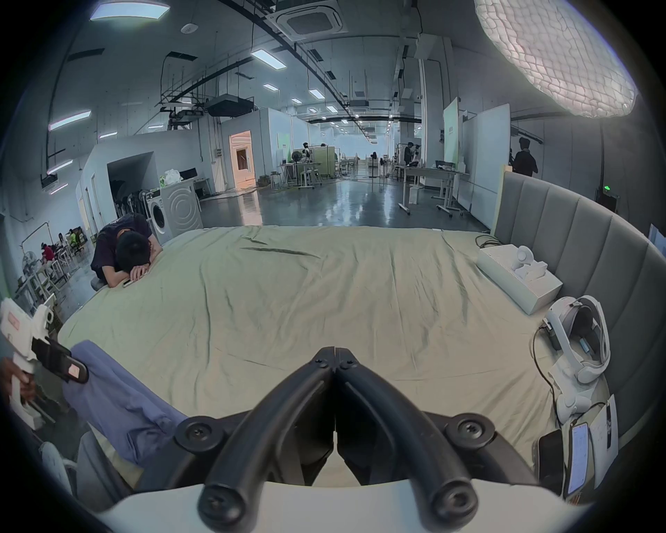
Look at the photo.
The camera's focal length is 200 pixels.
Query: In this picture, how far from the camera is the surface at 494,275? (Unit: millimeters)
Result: 503 mm.
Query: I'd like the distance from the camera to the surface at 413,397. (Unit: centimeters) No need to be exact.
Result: 27 cm.
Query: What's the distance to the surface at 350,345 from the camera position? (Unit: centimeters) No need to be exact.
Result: 37 cm.
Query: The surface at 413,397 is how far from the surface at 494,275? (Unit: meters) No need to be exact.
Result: 0.50 m.
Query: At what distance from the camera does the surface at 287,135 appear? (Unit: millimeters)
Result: 6307 mm.
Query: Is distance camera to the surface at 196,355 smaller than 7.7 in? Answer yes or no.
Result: No.
